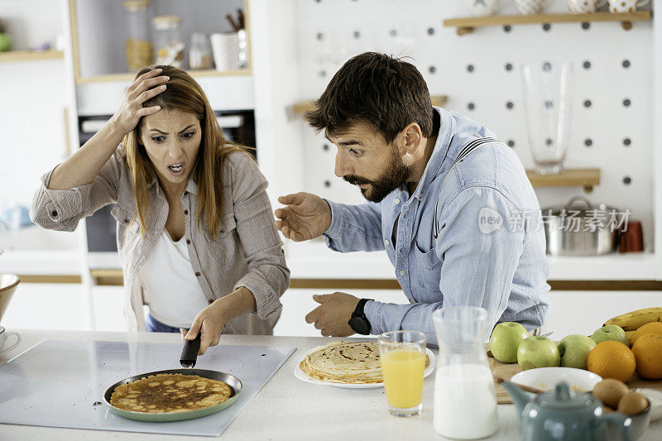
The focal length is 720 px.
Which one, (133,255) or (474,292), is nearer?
(474,292)

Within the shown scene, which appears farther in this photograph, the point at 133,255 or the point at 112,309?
the point at 112,309

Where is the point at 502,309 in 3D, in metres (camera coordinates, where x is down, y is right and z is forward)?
(0.20, 0.38, 1.58)

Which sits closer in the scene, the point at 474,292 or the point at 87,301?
the point at 474,292

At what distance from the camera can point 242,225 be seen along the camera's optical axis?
2.02 meters

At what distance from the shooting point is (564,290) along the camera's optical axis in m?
2.94

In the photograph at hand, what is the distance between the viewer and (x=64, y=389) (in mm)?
1508

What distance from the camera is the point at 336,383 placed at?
1406 mm

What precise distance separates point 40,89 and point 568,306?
2.87 meters

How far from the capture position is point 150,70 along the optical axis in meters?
1.99

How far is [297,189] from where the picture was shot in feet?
11.3

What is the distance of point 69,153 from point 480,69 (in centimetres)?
214

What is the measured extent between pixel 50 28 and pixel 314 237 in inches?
95.9

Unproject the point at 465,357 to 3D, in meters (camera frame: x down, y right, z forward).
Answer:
(0.22, 0.22, 1.17)

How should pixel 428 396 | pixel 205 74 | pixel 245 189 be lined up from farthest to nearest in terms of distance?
pixel 205 74 → pixel 245 189 → pixel 428 396

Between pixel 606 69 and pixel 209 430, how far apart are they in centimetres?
257

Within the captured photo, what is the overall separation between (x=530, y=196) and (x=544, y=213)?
1.50 m

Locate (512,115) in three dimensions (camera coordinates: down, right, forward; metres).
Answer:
(-0.48, 0.83, 3.27)

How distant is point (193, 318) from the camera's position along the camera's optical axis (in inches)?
80.7

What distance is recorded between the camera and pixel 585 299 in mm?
2885

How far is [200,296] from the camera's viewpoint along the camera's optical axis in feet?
6.71

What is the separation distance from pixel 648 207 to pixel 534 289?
1.75 metres

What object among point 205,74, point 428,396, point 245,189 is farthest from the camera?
point 205,74
